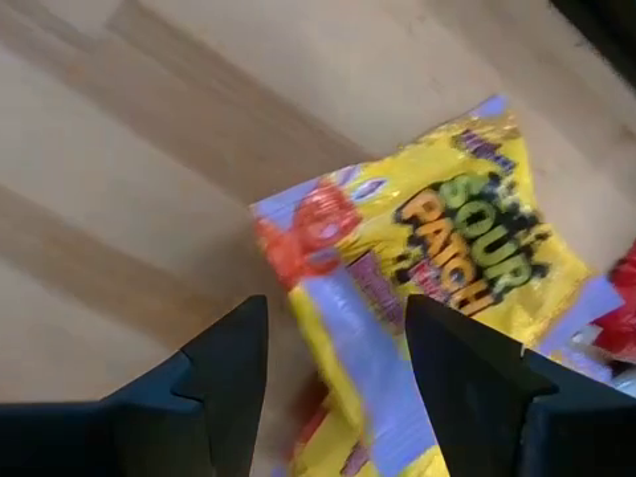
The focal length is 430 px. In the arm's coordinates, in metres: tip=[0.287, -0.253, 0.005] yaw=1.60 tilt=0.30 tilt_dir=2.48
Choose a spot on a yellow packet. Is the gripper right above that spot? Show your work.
Yellow packet: pixel (471, 259)
Where the gripper would land: (346, 312)
Offset right in the picture ≈ 0.033 m
Offset up in the picture ≈ 0.013 m
Picture right, in the arm's axes = (cos(yaw), sin(yaw)) = (cos(1.60), sin(1.60)) = (-0.029, 1.000)
Picture up, in the arm's axes = (-sin(yaw), cos(yaw)) = (-1.000, -0.029)
Move = offset right × picture right + offset up × picture up = 0.033 × (-0.029, 1.000) + 0.013 × (-1.000, -0.029) = (-0.014, 0.033) m
Target = tip + move = (0.287, -0.253) + (-0.014, 0.033) = (0.273, -0.220) m
Length of the move = √((-0.014)² + 0.033²) = 0.036 m
Lined up (within 0.02 m)? 0.036 ≥ 0.02, so no
